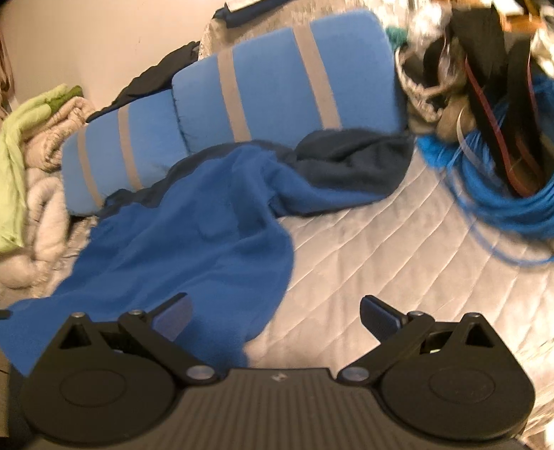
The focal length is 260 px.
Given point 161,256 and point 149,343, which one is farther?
point 161,256

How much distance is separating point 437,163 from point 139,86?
83.9 cm

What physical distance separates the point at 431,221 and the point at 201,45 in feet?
2.484

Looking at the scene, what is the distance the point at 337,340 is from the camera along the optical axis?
0.251 m

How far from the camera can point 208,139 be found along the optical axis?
0.651m

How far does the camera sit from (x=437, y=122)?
0.446m

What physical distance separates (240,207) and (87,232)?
0.690m

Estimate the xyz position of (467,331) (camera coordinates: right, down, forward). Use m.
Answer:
(0.062, 0.034, 0.065)

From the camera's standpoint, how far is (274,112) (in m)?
0.582

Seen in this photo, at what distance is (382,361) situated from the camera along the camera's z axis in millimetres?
59

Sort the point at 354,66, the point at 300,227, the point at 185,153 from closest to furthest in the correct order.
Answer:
the point at 300,227
the point at 354,66
the point at 185,153

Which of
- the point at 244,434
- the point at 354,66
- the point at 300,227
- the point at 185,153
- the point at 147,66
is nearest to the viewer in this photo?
the point at 244,434

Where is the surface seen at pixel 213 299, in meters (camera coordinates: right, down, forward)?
(-0.072, 0.084, 0.286)

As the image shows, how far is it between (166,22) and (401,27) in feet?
2.699

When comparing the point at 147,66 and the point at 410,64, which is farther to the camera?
the point at 147,66

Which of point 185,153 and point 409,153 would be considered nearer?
point 409,153

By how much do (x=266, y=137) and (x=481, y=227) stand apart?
1.632 ft

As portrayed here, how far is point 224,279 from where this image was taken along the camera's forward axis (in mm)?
318

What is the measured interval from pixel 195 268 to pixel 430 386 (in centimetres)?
37.4

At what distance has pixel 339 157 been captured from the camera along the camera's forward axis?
453 millimetres

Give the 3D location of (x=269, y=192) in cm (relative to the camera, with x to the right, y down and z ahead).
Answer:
(-1.1, -5.0, 41.0)

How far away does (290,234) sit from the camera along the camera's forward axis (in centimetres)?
40.3

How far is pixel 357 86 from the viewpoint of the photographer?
1.680ft
